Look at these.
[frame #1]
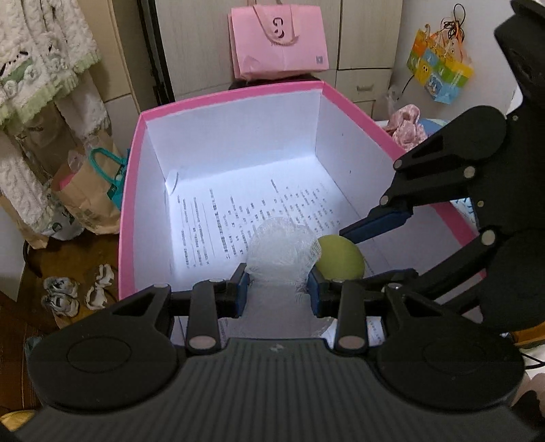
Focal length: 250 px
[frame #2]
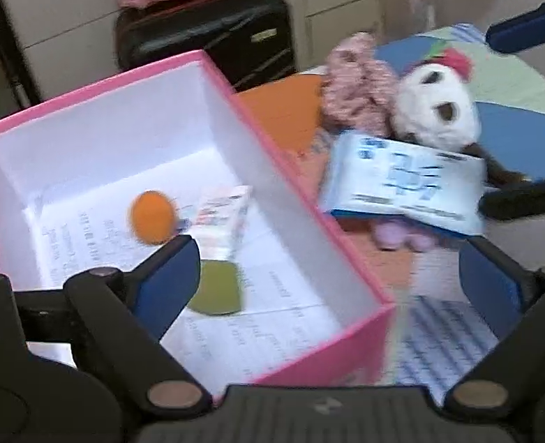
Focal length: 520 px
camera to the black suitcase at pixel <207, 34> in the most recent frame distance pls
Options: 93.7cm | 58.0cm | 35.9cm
93.7cm
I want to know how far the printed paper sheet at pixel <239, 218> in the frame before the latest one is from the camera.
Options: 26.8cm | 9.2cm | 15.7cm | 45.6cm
26.8cm
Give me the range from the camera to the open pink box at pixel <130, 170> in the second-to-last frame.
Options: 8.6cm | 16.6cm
16.6cm
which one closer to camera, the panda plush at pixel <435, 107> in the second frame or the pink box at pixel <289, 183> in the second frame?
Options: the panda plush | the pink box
the pink box
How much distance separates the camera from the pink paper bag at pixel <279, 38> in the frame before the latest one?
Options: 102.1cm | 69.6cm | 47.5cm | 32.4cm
69.6cm
